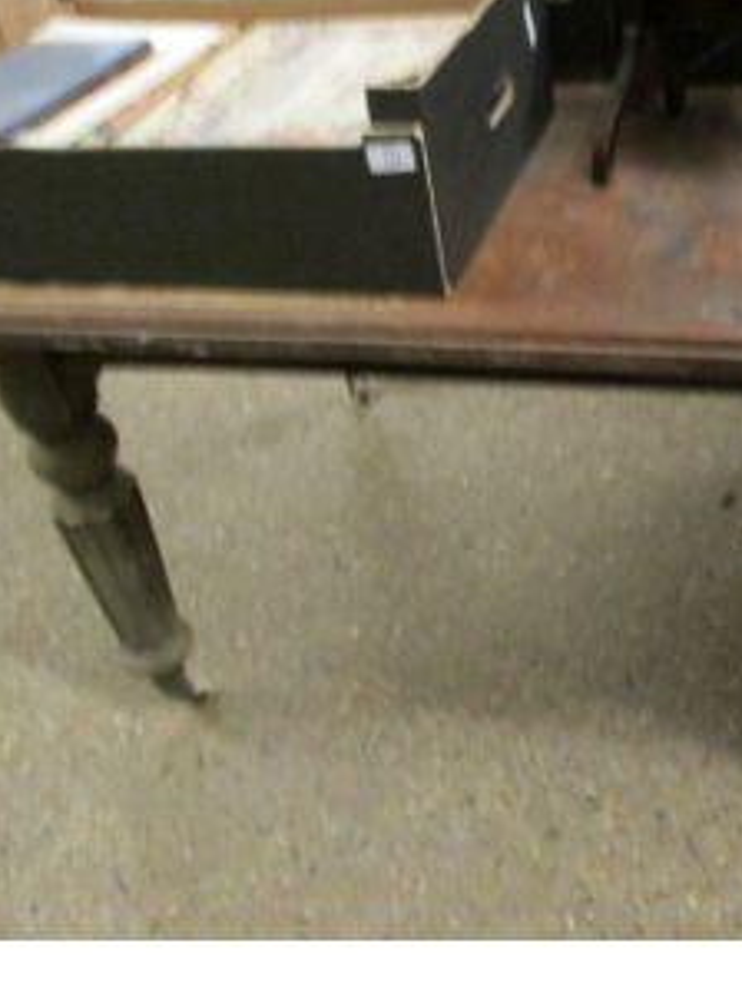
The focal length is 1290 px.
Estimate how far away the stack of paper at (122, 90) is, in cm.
102.2
